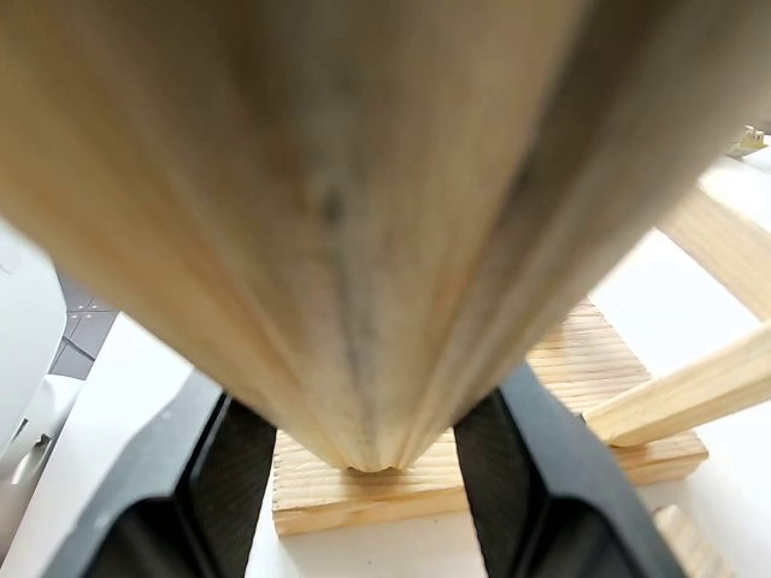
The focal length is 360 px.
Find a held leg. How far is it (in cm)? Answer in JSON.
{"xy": [351, 230], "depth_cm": 4.5}
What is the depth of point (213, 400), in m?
0.07
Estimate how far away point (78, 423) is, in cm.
21.1
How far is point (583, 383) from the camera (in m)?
0.22
